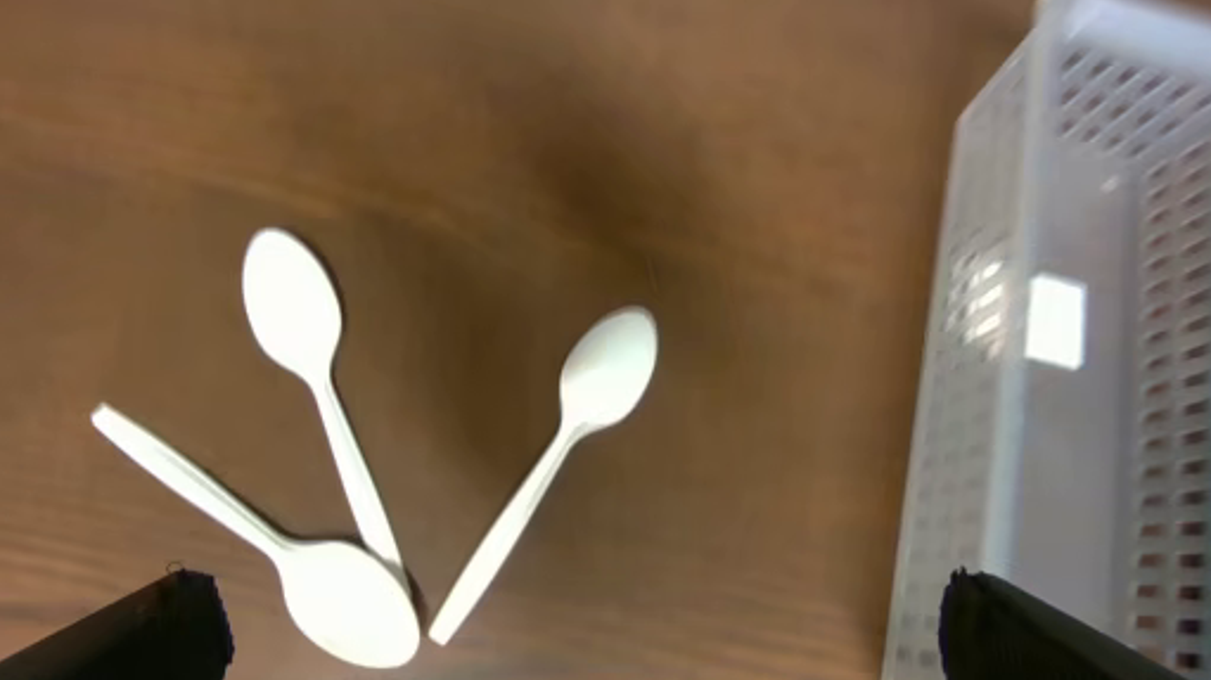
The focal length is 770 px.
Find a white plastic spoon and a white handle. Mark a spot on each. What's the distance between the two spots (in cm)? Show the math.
White plastic spoon: at (607, 366), depth ≈ 35.1 cm
White handle: at (498, 543), depth ≈ 32.7 cm
Difference in the image plane ≈ 8.8 cm
Depth difference = 35.1 - 32.7 = 2.4 cm
Total distance = sqrt(difference in the image plane^2 + depth difference^2) = sqrt(8.8^2 + 2.4^2) = 9.1 cm
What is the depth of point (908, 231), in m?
0.392
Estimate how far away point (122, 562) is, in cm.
30.9
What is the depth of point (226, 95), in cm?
37.1
